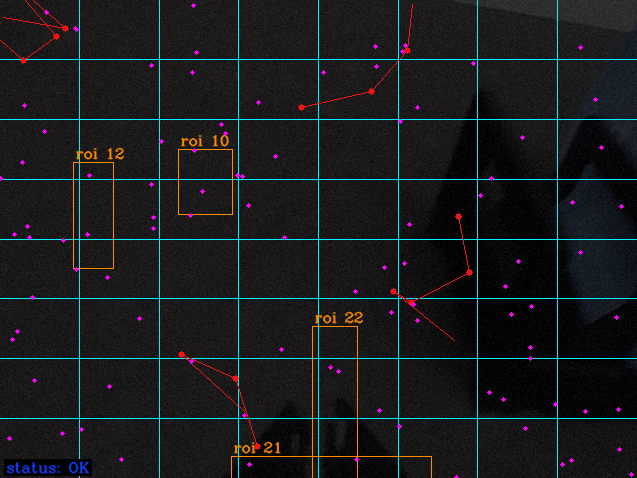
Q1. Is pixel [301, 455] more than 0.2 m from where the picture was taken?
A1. no

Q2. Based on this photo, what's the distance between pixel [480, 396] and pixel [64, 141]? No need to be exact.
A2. 0.25 m

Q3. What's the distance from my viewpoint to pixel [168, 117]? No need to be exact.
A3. 0.43 m

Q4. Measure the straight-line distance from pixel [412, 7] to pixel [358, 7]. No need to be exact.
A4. 0.06 m

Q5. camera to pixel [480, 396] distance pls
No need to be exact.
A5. 0.29 m

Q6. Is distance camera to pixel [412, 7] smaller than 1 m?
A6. yes

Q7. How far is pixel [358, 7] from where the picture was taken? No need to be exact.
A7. 0.65 m

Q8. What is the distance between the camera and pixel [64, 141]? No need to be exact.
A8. 0.39 m

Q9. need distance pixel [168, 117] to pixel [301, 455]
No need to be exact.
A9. 0.35 m

